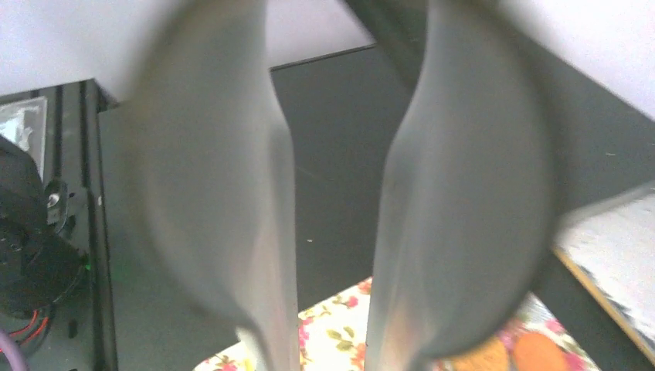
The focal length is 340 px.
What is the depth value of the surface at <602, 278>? It's about 12.5in away.
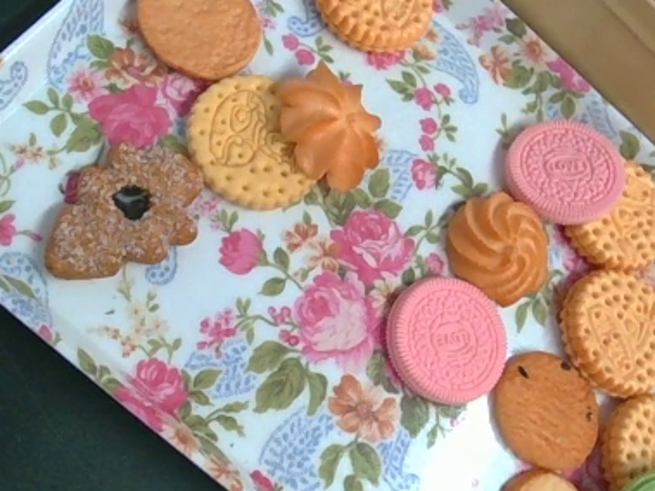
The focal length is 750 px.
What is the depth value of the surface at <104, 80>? It's about 9.7in away.
